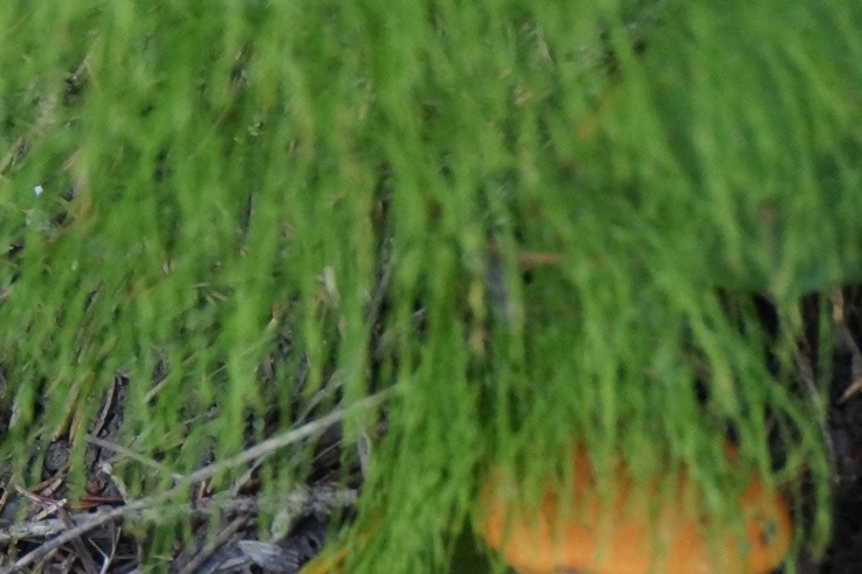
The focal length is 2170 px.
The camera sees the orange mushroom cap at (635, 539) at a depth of 44.6 cm.
